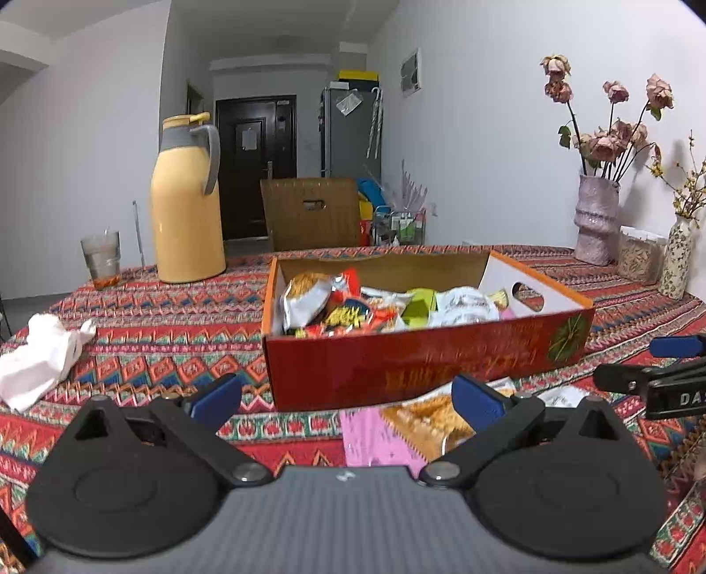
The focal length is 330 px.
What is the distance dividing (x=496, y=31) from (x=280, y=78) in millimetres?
3842

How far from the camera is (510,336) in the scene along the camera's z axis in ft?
0.846

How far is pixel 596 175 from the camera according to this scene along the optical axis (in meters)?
0.672

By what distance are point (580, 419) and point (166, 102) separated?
3.175 meters

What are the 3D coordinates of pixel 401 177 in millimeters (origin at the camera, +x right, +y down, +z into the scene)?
(441, -957, 2550)

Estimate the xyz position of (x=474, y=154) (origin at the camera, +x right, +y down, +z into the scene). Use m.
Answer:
(0.653, -0.727, 1.505)

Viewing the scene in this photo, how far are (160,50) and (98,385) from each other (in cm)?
296.0

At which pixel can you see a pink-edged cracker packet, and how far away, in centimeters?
(414,424), 19.9 centimeters

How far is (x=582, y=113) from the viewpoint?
0.764 m

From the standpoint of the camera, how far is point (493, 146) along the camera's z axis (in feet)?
4.371

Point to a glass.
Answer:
(100, 259)

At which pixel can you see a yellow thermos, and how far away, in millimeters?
(187,198), 512 millimeters

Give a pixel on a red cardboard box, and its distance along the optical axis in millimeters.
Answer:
[424,367], 252 millimeters

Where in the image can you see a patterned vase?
[677, 261]

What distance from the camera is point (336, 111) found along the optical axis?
9.142ft

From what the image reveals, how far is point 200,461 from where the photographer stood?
62mm

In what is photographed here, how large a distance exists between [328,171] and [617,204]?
2.680 metres

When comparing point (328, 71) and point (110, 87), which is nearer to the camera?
point (110, 87)

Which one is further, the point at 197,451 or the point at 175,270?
the point at 175,270

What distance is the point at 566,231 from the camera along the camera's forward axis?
3.186 ft

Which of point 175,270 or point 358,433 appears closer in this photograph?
point 358,433

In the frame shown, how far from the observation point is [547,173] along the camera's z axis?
1.017 metres
